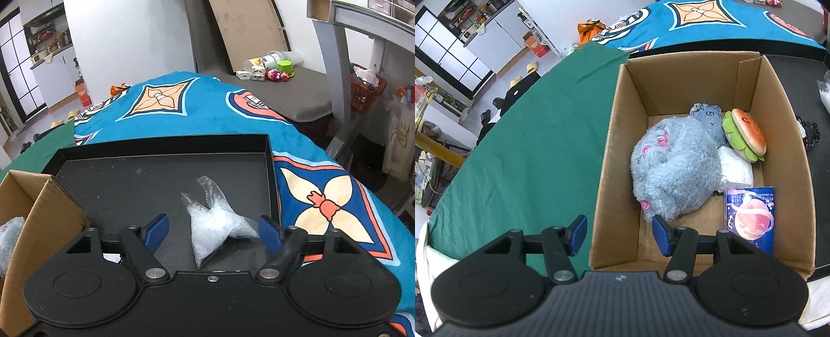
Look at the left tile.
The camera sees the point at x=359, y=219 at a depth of 183 mm.
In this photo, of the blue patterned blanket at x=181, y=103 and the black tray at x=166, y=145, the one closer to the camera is the black tray.
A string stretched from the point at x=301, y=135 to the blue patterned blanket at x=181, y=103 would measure 267 mm.
